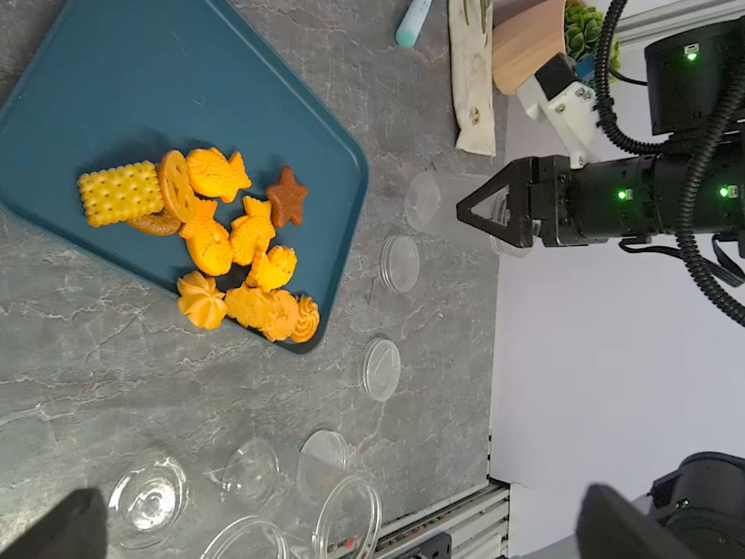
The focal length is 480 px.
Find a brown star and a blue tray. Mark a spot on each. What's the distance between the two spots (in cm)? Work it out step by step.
Brown star: at (284, 193), depth ≈ 41.3 cm
Blue tray: at (153, 72), depth ≈ 34.3 cm
Difference across the image ≈ 11.6 cm
Depth difference = 41.3 - 34.3 = 7.0 cm
Total distance = √(difference across the image² + depth difference²) = √(11.6² + 7.0²) = 13.5 cm
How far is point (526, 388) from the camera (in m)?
0.804
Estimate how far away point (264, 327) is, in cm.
39.3
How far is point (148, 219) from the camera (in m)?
0.327
